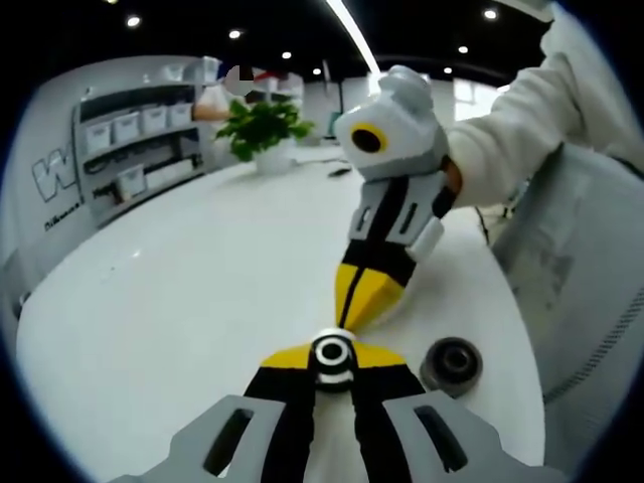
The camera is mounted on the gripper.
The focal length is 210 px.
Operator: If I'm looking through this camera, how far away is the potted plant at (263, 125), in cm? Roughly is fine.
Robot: 62 cm
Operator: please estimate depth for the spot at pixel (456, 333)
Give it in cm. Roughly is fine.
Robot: 14 cm
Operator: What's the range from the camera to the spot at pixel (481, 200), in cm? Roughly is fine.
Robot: 18 cm
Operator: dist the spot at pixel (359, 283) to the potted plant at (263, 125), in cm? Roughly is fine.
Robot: 69 cm
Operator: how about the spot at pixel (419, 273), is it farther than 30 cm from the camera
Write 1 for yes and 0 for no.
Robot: 0
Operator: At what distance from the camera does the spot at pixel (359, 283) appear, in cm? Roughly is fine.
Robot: 14 cm
